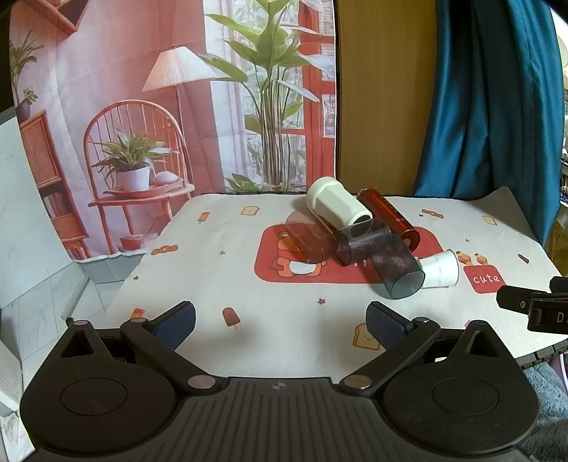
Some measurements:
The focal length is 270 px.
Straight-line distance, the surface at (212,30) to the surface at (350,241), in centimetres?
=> 70.2
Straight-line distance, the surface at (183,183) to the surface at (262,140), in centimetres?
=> 31.3
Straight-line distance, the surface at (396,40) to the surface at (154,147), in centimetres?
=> 80.7
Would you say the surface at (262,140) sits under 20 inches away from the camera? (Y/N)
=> N
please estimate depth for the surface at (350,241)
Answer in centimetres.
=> 43.5
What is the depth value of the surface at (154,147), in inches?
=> 30.5
